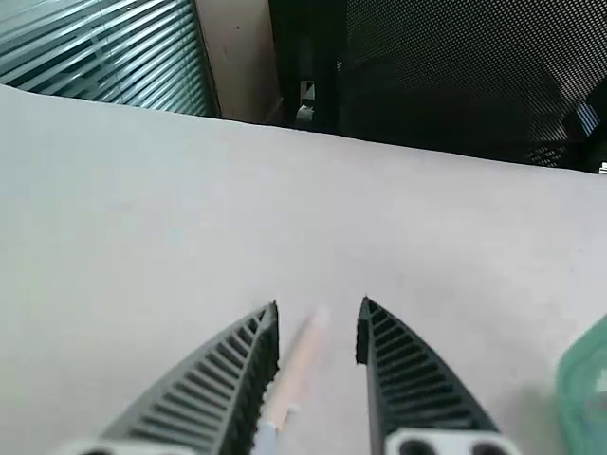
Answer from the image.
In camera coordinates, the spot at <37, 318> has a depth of 0.27 meters.
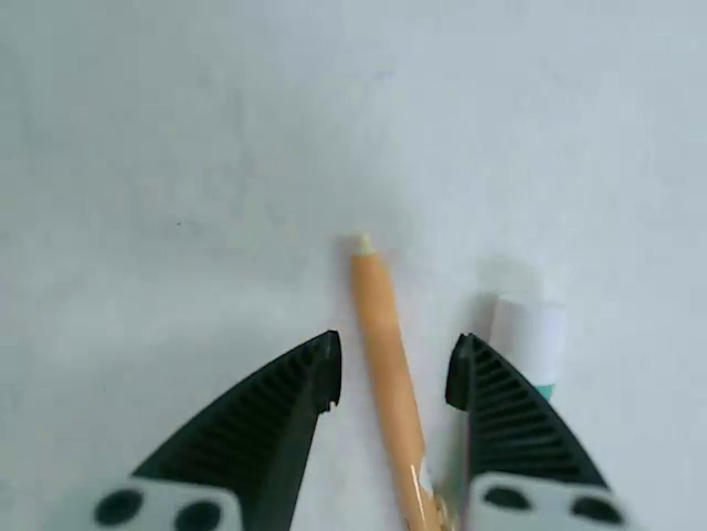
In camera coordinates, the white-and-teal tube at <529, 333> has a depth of 0.16 meters.
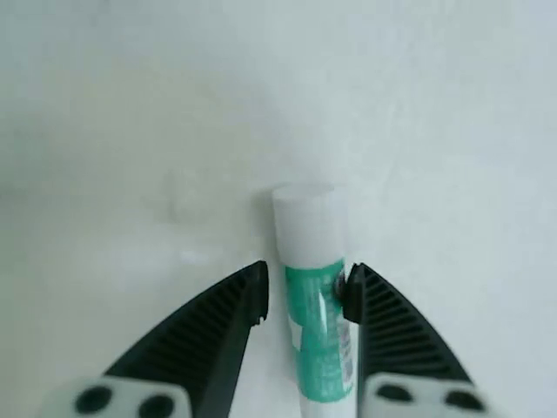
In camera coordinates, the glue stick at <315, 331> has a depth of 0.13 meters.
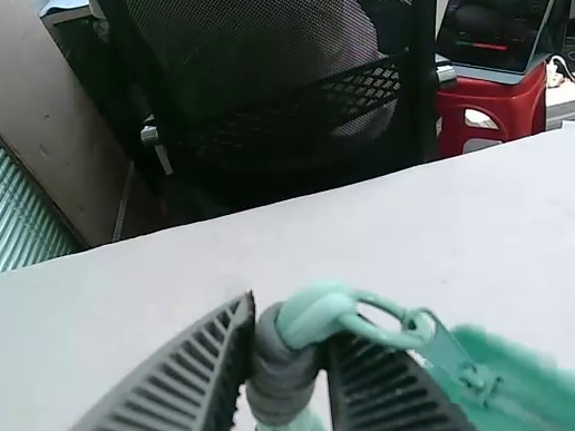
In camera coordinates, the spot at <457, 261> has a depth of 0.35 meters.
